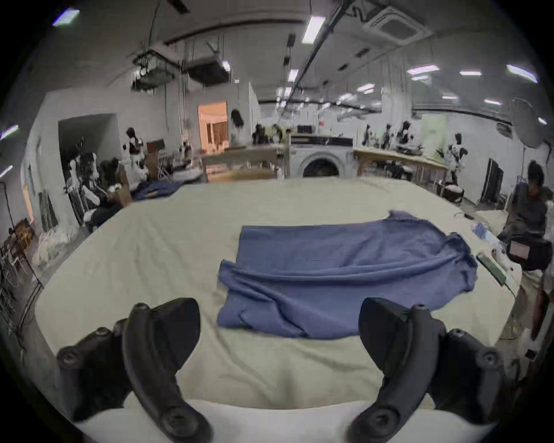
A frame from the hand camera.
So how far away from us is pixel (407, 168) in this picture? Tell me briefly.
Around 127.2 inches.
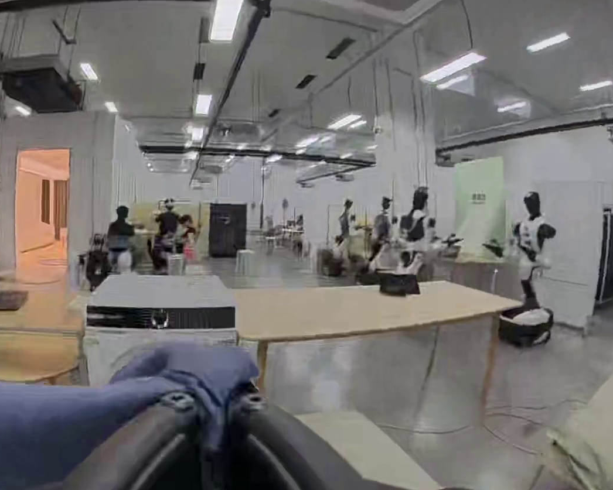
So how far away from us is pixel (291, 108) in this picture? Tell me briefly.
Around 321.7 inches.
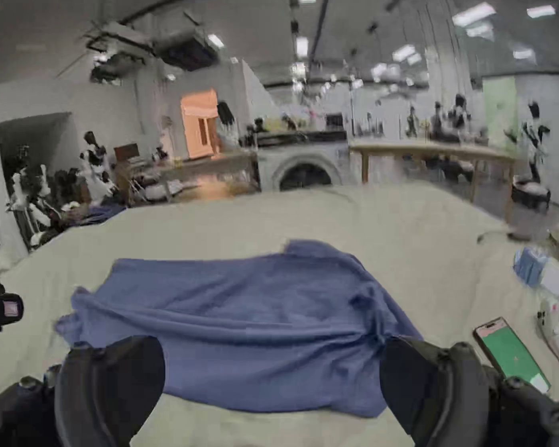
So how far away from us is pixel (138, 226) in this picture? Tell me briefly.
Around 34.2 inches.
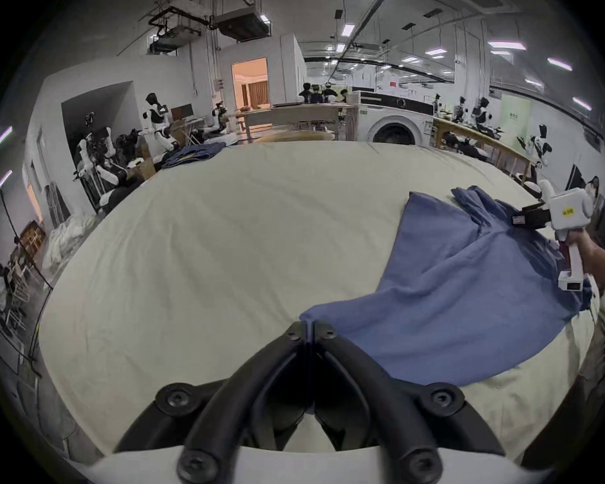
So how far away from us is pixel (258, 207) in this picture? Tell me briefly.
Around 13.7 inches.
